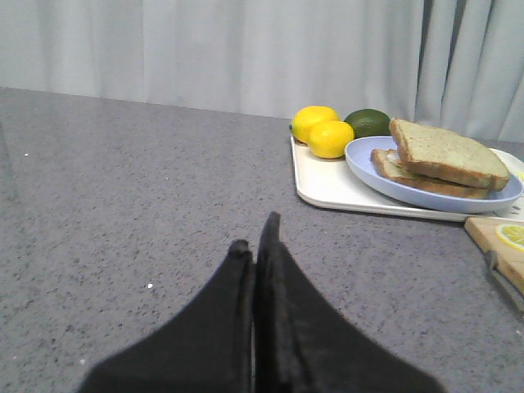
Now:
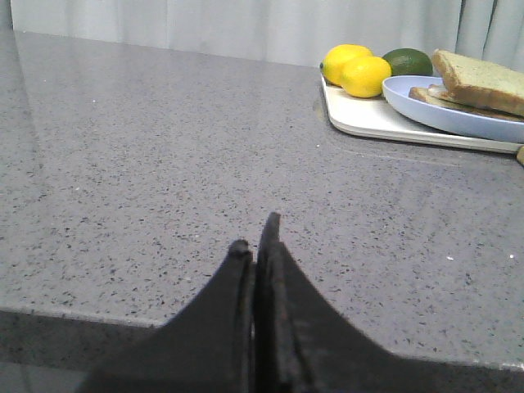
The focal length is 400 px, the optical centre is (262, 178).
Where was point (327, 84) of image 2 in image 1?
[296, 142]
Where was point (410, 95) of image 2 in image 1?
[371, 159]
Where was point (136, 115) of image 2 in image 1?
[114, 192]
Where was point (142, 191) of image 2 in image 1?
[119, 291]
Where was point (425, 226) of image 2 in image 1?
[374, 315]
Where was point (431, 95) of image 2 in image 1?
[389, 161]
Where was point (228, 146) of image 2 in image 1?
[201, 227]
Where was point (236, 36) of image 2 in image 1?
[211, 90]
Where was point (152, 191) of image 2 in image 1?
[128, 290]
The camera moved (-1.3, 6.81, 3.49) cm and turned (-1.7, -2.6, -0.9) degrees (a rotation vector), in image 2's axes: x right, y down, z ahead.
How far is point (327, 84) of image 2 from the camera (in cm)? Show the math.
Same point in image 1: (296, 142)
Lens distortion: small
With the camera's turn undone = (296, 142) rotated by (1.7, 2.6, 0.9) degrees = (315, 130)
Shift in y = 130 - 84 = 46 px
Pixels from centre = 130 - 178 = -48 px
Depth = (focal length * move down - pixels from centre * move ahead) / shift = (400 * 6.81 - (-48) * 3.49) / 46 = (2724 - (-167.52)) / 46 = 2891.52 / 46 = 62.9 cm
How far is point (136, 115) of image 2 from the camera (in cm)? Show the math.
Same point in image 1: (114, 192)
Lens distortion: small
With the camera's turn undone = (114, 192) rotated by (1.7, 2.6, 0.9) degrees = (134, 178)
Shift in y = 178 - 115 = 63 px
Pixels from centre = 178 - 178 = 0 px
Depth = (focal length * move down - pixels from centre * move ahead) / shift = (400 * 6.81 - 0 * 3.49) / 63 = (2724 - 0) / 63 = 2724 / 63 = 43.2 cm
